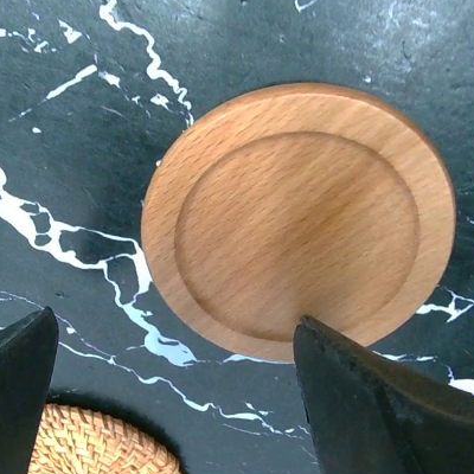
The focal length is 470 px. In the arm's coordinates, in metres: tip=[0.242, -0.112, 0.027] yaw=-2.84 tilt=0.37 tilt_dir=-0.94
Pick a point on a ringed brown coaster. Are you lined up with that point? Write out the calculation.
Ringed brown coaster: at (301, 202)
Going straight down, the gripper lands at: (175, 311)
Error right in the picture ≈ 0.037 m
Error up in the picture ≈ 0.040 m
Picture right, in the arm's axes = (cos(yaw), sin(yaw)) = (cos(-2.84), sin(-2.84)) = (-0.955, -0.297)
Picture up, in the arm's axes = (-sin(yaw), cos(yaw)) = (0.297, -0.955)
Move = error right × picture right + error up × picture up = 0.037 × (-0.955, -0.297) + 0.040 × (0.297, -0.955) = (-0.023, -0.049) m
Target = tip + move = (0.242, -0.112) + (-0.023, -0.049) = (0.219, -0.161) m
Distance to move = √((-0.023)² + (-0.049)²) = 0.054 m
Lined up (within 0.02 m)? 0.054 ≥ 0.02, so no
